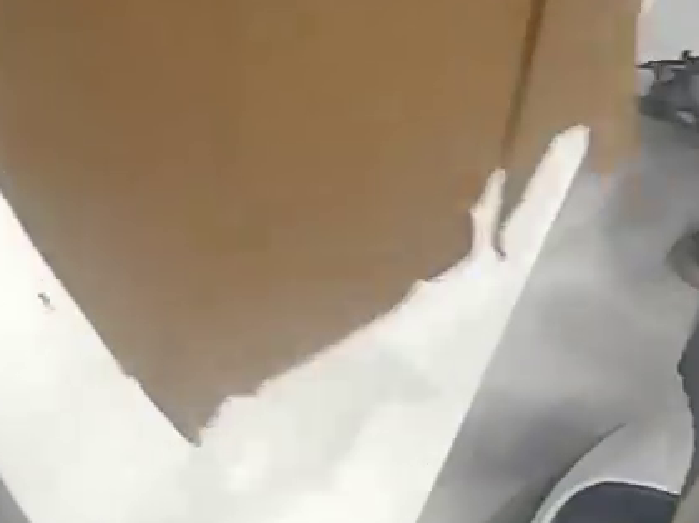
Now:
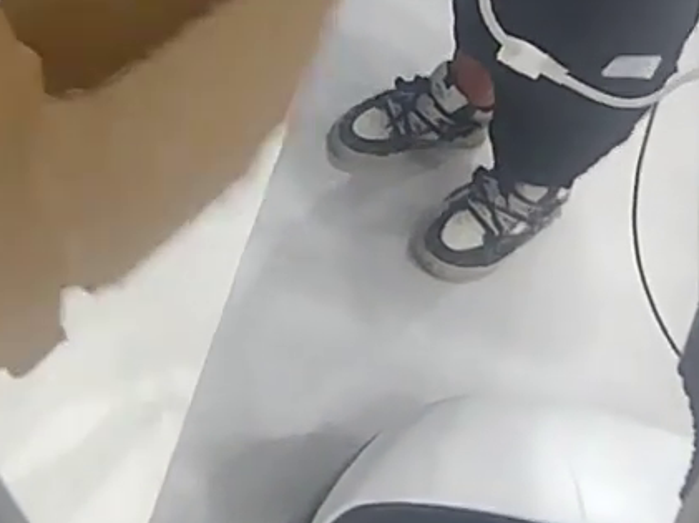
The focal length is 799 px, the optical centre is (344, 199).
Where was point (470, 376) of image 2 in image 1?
out of view
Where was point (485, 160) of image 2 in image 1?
out of view
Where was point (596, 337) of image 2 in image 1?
out of view
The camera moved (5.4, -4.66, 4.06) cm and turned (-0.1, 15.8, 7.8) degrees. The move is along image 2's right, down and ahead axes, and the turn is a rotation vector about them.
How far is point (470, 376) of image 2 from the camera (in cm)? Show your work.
Match in image 1: out of view, so can't triangulate
Depth ≈ 116.8 cm
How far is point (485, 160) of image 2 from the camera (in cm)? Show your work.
Match in image 1: out of view, so can't triangulate
Depth ≈ 137.4 cm
